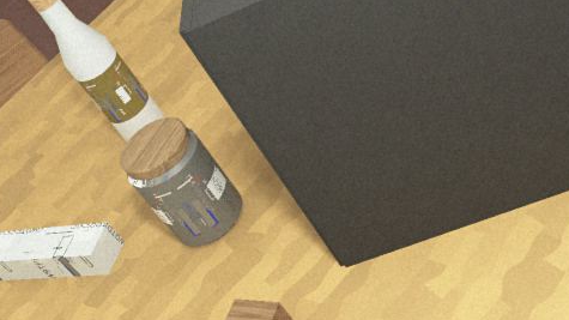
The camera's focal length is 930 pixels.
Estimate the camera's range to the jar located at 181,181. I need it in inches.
37.1
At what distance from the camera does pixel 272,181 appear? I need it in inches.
40.5
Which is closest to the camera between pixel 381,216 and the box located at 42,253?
pixel 381,216
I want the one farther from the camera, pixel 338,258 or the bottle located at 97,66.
bottle located at 97,66
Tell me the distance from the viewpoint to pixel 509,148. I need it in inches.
31.2
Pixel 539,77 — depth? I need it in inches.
29.2
